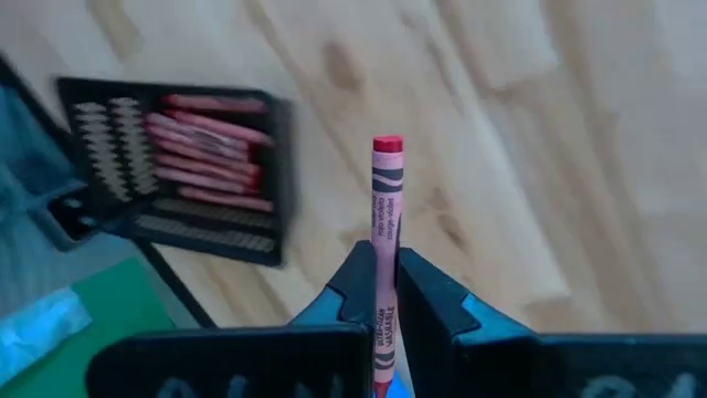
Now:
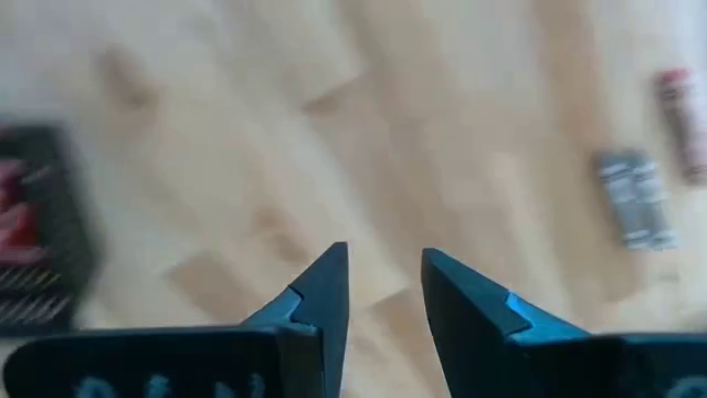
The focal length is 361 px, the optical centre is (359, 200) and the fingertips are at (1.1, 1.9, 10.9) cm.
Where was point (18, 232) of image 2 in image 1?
[249, 186]
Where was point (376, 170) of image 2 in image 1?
[554, 166]
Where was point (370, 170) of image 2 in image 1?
[548, 165]
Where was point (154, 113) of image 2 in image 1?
[358, 97]
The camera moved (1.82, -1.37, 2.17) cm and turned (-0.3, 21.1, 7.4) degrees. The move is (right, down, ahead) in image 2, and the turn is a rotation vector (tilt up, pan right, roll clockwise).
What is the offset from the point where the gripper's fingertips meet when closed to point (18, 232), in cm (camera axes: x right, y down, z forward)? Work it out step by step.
Same point in image 1: (249, 186)
Lens distortion: too large to triangulate
Depth: about 19.7 cm
Right of the camera: about -18.9 cm
Down from the camera: about 1.8 cm
Offset = (right, down, depth) - fingertips = (-18.9, 1.8, 19.7) - (1.1, 1.9, 10.9) = (-20.0, -0.1, 8.8) cm
Between the fingers? no
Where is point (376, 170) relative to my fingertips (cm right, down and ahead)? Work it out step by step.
Same point in image 1: (554, 166)
Lens distortion: small, but there's too little parallax to triangulate reliably
Depth: about 21.8 cm
Right of the camera = (x - centre x) * depth / focal length = (376 - 359) * 21.8 / 361 = 1.0 cm
Down from the camera = (y - centre y) * depth / focal length = (170 - 200) * 21.8 / 361 = -1.8 cm
Offset = (right, down, depth) - fingertips = (1.0, -1.8, 21.8) - (1.1, 1.9, 10.9) = (-0.1, -3.7, 10.9) cm
Between the fingers? no
